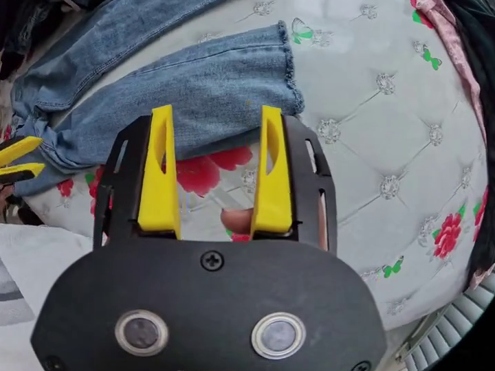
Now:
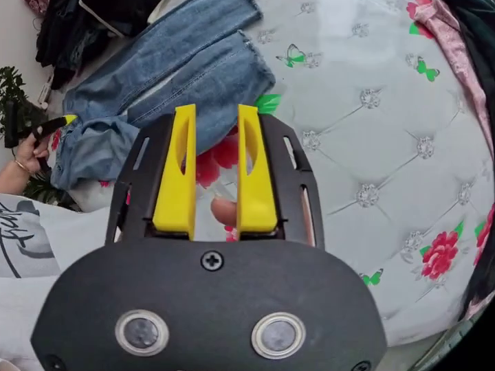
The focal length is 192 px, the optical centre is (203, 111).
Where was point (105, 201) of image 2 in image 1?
[69, 214]
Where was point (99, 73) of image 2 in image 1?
[50, 54]
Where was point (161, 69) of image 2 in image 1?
[126, 45]
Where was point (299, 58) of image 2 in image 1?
[306, 34]
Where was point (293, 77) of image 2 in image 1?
[302, 56]
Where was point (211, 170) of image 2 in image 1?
[207, 172]
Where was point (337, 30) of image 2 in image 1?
[343, 8]
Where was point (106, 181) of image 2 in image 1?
[66, 188]
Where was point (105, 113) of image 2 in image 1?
[58, 100]
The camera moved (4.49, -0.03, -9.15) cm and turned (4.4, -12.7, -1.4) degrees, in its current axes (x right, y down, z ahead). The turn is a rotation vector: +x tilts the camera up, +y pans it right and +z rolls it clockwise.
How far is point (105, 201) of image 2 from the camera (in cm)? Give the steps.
Match in image 1: (69, 214)
Lens distortion: too large to triangulate
Depth by eye ≈ 47.5 cm
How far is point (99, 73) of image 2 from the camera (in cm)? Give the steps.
Match in image 1: (50, 54)
Lens distortion: too large to triangulate
Depth by eye ≈ 74.5 cm
